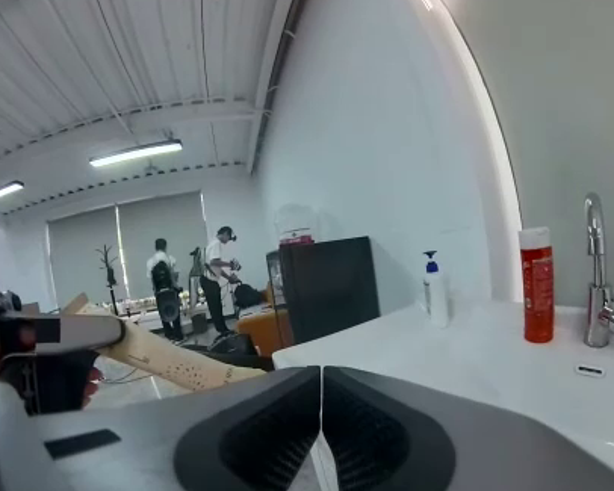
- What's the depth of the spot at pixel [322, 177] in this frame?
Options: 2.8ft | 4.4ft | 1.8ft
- 4.4ft
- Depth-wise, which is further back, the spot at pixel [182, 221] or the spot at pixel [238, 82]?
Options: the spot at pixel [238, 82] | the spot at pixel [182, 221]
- the spot at pixel [182, 221]
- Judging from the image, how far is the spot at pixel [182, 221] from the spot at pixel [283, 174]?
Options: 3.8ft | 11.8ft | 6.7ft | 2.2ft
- 6.7ft
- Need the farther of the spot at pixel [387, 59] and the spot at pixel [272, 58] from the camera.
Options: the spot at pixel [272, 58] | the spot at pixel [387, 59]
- the spot at pixel [272, 58]
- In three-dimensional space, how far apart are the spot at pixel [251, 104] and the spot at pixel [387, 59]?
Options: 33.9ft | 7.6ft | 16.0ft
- 7.6ft
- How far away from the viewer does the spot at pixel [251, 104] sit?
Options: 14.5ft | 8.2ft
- 8.2ft
